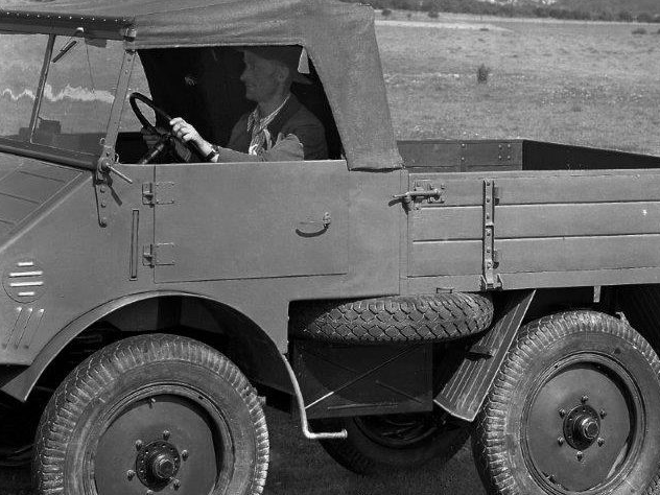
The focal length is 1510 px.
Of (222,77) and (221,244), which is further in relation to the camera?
(222,77)

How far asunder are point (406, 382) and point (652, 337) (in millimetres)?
1401

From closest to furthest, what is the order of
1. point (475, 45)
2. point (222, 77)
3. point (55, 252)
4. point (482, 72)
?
point (55, 252)
point (222, 77)
point (482, 72)
point (475, 45)

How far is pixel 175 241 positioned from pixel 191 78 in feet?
5.24

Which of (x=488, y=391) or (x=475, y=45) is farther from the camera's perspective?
(x=475, y=45)

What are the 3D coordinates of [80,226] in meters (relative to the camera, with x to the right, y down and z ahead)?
(-0.99, -0.09, 5.97)

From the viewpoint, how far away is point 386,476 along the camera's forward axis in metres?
7.91

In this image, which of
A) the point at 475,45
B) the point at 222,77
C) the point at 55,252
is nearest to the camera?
the point at 55,252

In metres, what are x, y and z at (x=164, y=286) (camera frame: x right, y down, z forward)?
(-0.68, 0.16, 6.14)

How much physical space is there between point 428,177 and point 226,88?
51.6 inches

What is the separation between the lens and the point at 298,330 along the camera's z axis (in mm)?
6571

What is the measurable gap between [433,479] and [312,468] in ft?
2.14

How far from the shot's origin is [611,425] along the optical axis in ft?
23.5

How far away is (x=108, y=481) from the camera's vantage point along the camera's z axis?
6082mm

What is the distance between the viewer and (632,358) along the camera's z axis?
7.11m

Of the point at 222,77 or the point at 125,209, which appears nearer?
the point at 125,209

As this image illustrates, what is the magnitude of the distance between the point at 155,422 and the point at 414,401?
139cm

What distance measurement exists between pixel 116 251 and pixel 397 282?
1.29 meters

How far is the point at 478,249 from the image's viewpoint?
671 cm

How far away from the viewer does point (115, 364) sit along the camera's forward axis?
6.03 meters

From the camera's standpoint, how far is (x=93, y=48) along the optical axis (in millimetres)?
6448

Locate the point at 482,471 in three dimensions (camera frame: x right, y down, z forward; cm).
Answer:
(70, 103, 694)

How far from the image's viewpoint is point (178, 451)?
20.4 ft
